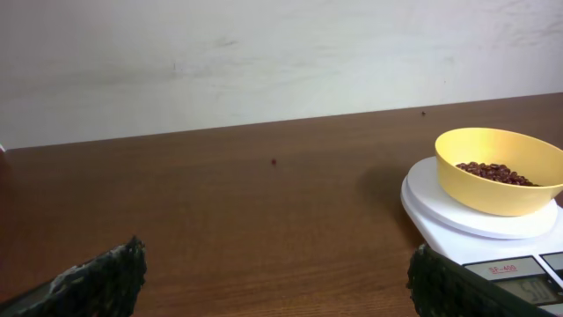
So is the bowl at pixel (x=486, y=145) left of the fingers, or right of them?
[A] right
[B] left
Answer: [A]
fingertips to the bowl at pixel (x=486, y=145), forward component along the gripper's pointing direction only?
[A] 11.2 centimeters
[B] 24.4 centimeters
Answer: [B]
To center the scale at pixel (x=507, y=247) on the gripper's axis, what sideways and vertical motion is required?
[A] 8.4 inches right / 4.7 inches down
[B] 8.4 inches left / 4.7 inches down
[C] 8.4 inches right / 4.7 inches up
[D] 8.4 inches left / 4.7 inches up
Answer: [A]
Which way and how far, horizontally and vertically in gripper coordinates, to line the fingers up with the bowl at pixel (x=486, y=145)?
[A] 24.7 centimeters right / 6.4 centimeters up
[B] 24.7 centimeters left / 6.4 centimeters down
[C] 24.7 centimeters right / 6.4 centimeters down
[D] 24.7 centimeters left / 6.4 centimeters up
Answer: [C]
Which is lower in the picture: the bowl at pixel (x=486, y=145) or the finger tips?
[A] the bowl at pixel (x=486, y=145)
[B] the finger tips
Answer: [B]
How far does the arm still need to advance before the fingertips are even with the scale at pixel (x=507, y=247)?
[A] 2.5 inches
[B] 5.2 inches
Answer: [B]
